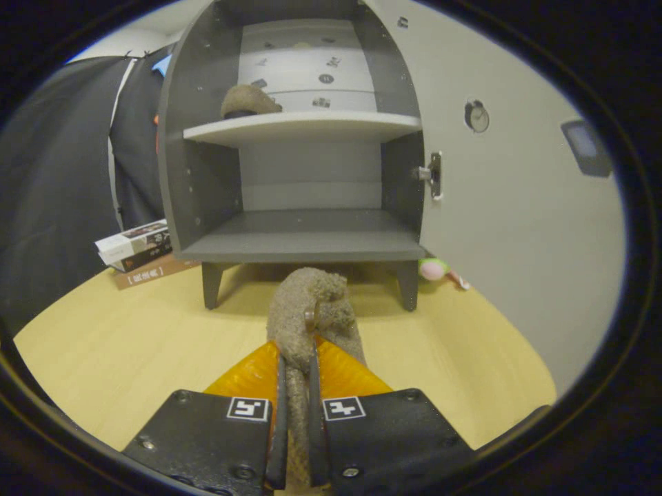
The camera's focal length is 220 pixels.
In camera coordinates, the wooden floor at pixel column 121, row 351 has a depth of 18.2 centimeters.
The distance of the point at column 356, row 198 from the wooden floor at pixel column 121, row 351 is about 58.2 centimeters.
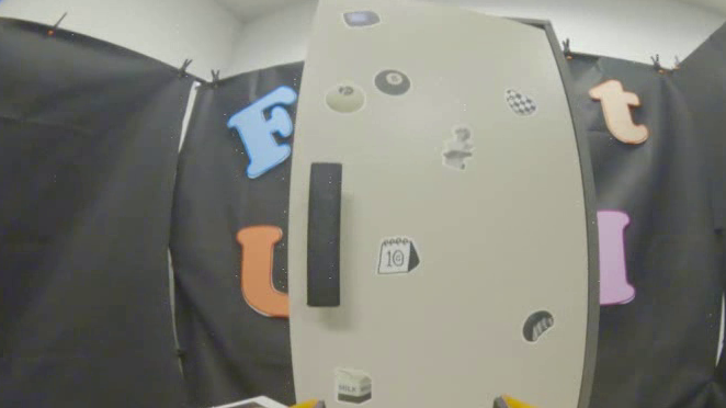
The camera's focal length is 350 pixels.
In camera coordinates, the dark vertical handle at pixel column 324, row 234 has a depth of 26.9 centimeters.
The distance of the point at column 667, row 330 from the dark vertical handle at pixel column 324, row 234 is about 109.7 centimeters.
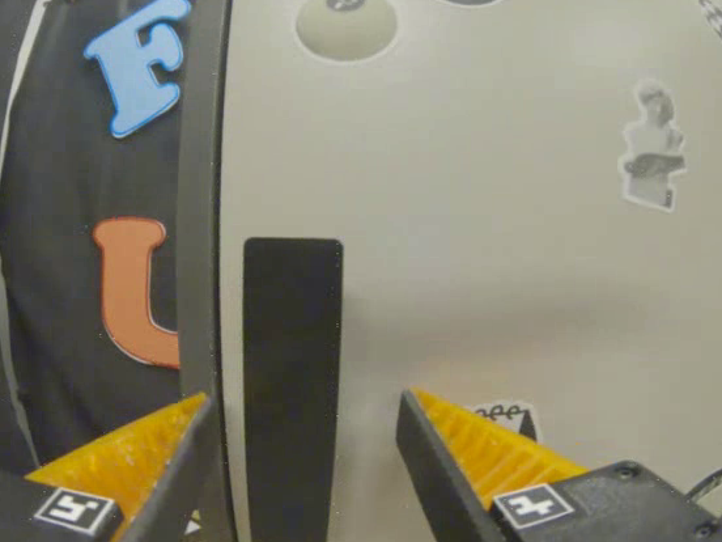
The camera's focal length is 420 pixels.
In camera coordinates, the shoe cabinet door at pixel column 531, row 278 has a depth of 16.3 centimeters.
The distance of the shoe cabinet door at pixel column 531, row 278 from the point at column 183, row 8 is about 106.8 centimeters.
